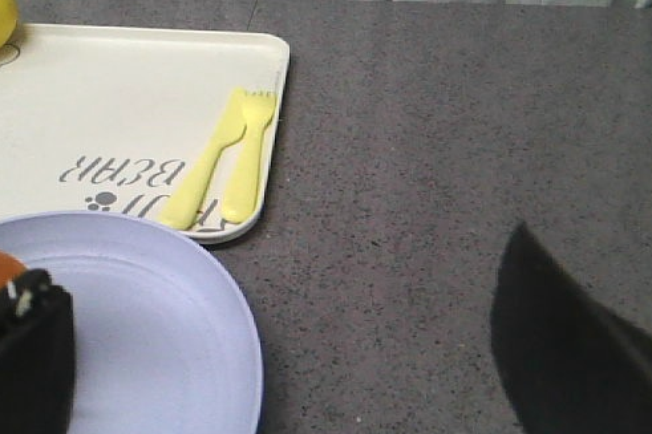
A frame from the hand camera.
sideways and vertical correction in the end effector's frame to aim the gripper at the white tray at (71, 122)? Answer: Shift 15.6 centimeters left and 10.2 centimeters down.
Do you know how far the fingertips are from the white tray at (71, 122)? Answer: The gap is 42.5 centimeters.
